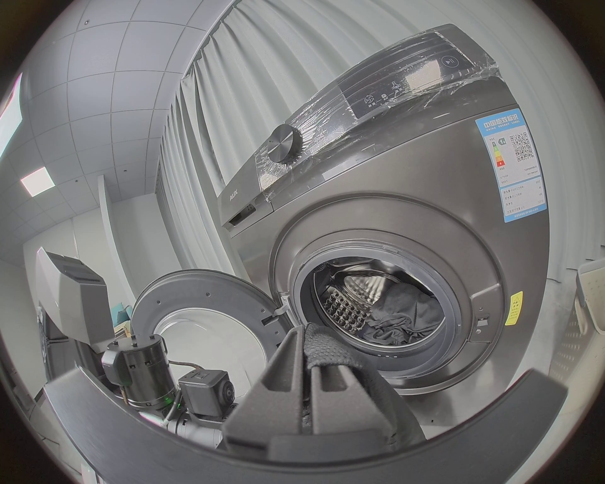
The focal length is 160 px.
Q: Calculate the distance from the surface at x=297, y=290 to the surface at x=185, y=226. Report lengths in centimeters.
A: 207 cm
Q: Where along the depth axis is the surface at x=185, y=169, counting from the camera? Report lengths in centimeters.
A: 135 cm
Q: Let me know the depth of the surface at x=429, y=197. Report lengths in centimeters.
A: 15 cm
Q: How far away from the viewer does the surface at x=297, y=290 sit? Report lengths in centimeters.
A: 34 cm
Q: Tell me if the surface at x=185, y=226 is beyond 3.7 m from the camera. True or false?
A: false
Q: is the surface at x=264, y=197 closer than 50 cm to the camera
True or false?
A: true
